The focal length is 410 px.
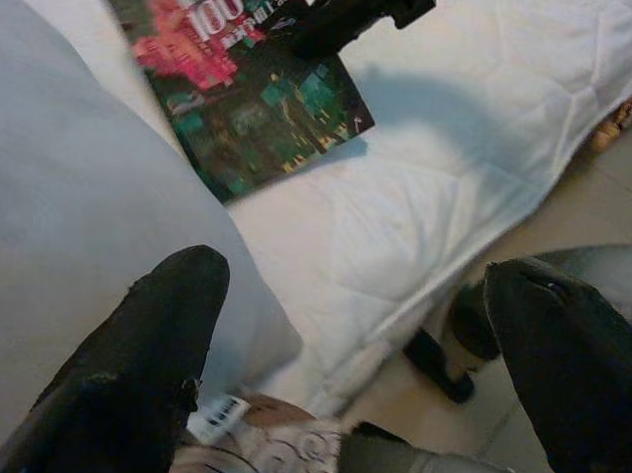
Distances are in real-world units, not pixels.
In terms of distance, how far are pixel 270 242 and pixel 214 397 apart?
0.138m

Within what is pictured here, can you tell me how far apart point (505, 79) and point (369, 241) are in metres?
0.236

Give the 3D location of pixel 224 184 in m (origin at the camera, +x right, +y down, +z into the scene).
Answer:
(-0.071, -0.041, 0.322)

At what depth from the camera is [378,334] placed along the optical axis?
1.212 ft

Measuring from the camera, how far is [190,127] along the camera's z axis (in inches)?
12.65

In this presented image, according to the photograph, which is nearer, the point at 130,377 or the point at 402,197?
the point at 130,377

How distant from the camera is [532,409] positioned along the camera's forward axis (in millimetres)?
79

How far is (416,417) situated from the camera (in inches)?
32.49

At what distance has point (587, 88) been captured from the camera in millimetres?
477

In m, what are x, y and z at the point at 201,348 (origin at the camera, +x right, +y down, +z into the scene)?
(-0.025, 0.024, 0.089)

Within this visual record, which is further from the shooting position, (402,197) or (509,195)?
(509,195)

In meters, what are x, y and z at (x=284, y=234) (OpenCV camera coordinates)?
(-0.024, -0.001, 0.321)

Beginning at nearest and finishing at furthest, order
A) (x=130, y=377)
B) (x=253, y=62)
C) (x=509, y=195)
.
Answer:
(x=130, y=377) < (x=253, y=62) < (x=509, y=195)

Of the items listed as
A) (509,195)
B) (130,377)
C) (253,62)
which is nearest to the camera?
(130,377)

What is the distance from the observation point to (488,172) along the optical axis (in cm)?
40.1

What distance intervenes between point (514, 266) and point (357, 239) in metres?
0.244

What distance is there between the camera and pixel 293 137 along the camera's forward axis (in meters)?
0.330

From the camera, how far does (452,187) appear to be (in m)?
0.379

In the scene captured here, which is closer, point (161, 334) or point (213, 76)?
point (161, 334)

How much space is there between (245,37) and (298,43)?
4.2 cm

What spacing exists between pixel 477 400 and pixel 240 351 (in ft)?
2.538

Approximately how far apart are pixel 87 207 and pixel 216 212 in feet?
0.240

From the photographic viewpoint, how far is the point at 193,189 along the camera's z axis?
0.710 ft
